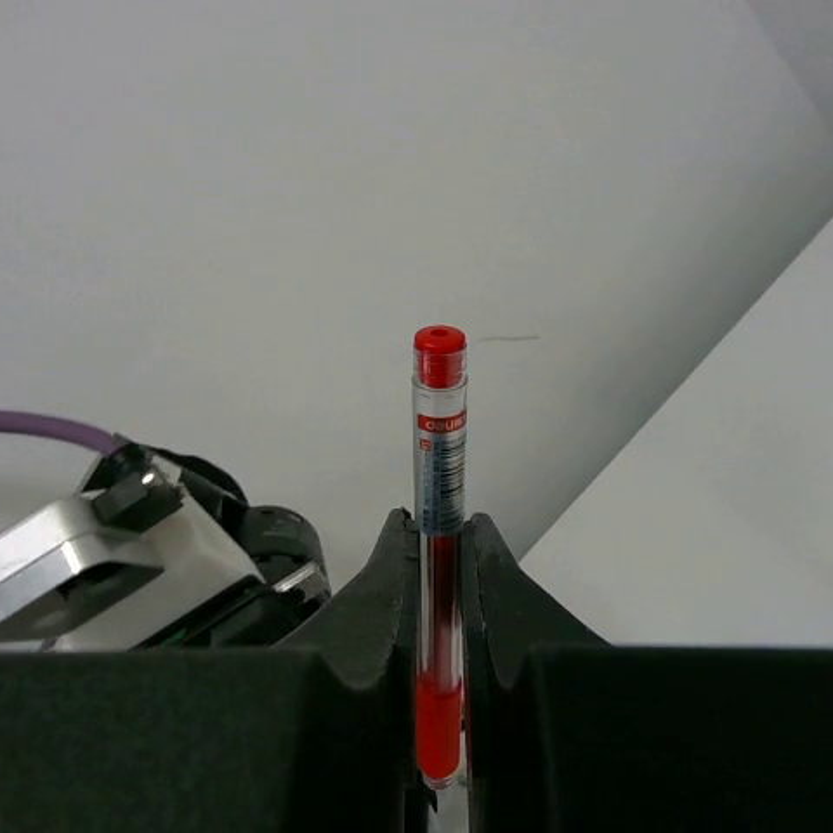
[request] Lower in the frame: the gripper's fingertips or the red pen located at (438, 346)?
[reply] the gripper's fingertips
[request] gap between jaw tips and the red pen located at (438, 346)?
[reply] 0.053 m
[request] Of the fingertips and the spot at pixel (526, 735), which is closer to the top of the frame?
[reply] the fingertips
